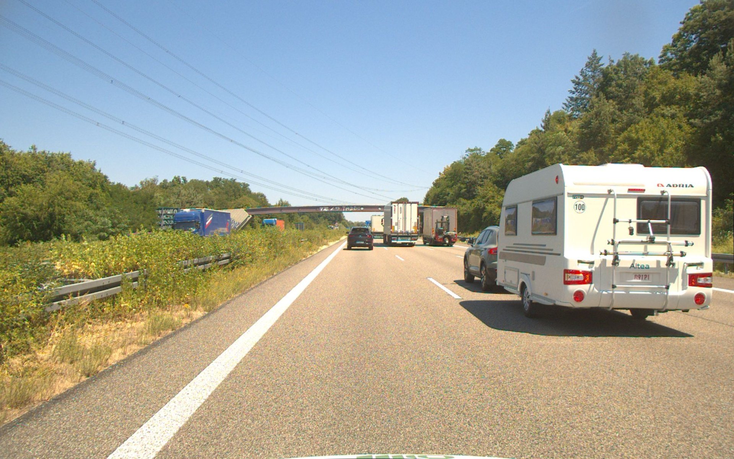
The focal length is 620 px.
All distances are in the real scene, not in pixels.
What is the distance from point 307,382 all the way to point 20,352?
312 centimetres

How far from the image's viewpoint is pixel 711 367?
7.06 metres

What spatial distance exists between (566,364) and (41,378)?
18.0 ft

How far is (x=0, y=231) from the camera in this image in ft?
212

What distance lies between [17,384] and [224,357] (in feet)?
7.87

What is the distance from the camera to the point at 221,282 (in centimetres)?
1522

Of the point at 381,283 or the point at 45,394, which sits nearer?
the point at 45,394

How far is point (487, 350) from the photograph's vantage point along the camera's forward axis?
7.90 meters

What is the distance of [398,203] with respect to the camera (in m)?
55.8

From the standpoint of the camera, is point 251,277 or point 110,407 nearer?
point 110,407

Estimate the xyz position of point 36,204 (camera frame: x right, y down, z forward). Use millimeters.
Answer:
(-34049, -2066, 62448)

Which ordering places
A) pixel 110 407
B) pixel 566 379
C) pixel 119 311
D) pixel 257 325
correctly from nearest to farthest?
1. pixel 110 407
2. pixel 566 379
3. pixel 257 325
4. pixel 119 311

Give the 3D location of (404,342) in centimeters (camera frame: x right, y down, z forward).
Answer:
(43, 153, 855)

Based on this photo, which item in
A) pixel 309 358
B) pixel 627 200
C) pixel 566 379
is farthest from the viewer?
pixel 627 200

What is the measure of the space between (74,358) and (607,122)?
58231mm

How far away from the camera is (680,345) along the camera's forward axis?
842 centimetres

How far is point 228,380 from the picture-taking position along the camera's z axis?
6268 mm

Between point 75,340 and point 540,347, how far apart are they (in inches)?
227

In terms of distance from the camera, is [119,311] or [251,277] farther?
[251,277]

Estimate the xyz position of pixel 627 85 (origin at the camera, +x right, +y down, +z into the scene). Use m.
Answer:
(21.61, -11.34, 52.36)

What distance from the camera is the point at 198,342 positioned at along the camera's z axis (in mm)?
8326

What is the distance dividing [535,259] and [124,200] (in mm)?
75416

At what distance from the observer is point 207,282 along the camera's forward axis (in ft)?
43.0
